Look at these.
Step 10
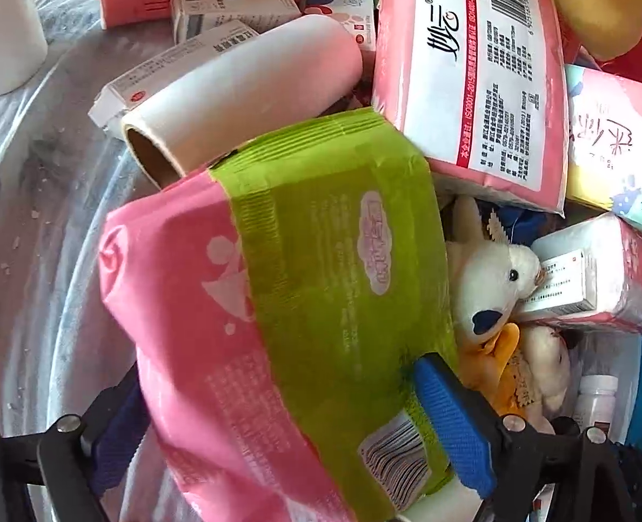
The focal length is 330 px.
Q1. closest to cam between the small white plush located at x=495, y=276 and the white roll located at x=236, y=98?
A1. white roll

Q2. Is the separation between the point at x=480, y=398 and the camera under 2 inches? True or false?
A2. false

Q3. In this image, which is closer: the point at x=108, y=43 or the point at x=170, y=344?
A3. point at x=170, y=344

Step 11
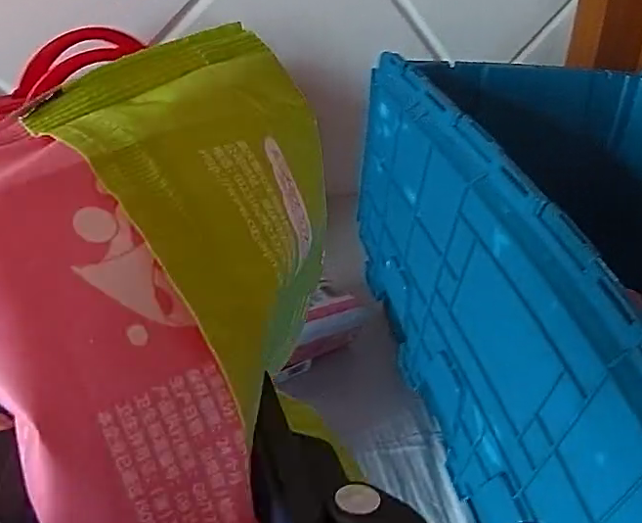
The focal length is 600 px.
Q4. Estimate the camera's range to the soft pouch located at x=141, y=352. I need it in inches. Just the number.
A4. 3

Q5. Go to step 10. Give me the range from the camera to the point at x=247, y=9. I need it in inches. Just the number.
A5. 5

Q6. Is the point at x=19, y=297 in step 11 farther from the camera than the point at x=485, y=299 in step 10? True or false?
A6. false

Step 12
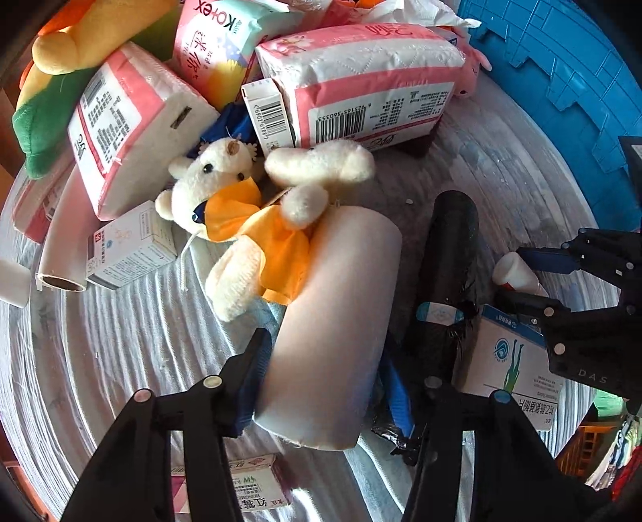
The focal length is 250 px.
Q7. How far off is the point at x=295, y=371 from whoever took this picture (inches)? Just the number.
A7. 3

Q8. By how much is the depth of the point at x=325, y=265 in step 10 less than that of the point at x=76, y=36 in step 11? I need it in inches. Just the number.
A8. 18

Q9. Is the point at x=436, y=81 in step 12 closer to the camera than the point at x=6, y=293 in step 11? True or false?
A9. false

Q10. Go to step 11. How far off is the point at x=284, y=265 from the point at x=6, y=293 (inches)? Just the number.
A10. 2

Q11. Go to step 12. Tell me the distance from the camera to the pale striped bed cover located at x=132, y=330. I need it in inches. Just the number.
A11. 5

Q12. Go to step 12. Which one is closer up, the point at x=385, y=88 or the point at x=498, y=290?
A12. point at x=385, y=88

